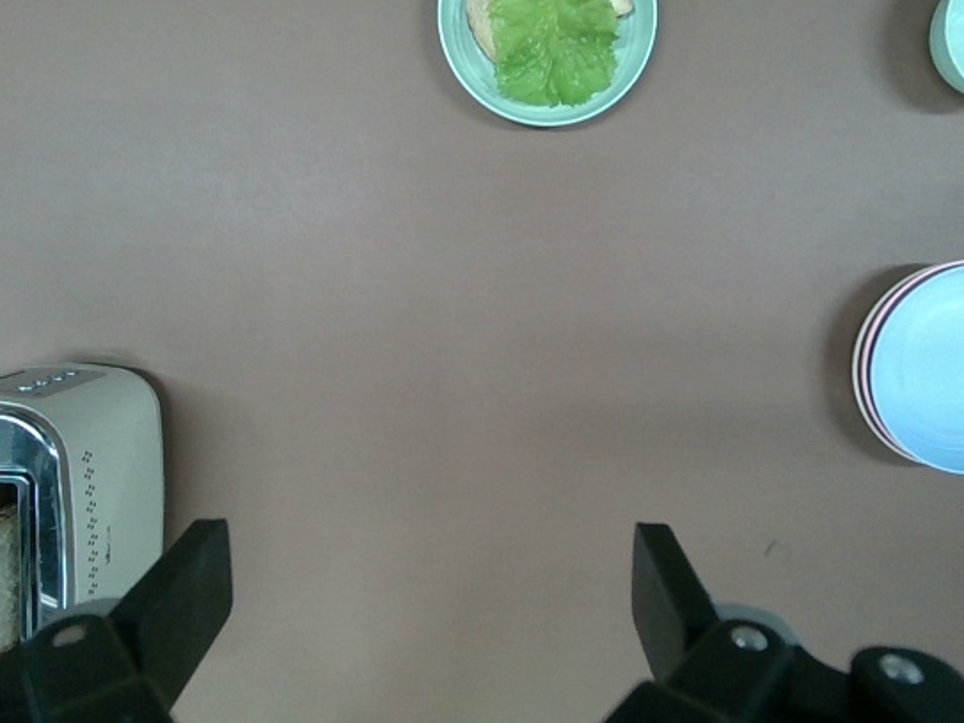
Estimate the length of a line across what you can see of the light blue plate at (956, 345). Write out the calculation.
True span ≈ 19.1 cm
Edges: (953, 269), (953, 471)
Span in the image = 471 - 269 = 202 px
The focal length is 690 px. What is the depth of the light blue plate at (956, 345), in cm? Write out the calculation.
Depth = focal length · true span / span in the image = 690 · 19.1 / 202 = 65.2 cm
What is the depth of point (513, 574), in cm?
67.8
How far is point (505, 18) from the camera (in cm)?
60.1
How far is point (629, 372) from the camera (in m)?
0.66
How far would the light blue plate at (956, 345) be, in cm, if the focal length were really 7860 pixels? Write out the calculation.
Depth = focal length · true span / span in the image = 7860 · 19.1 / 202 = 743.2 cm
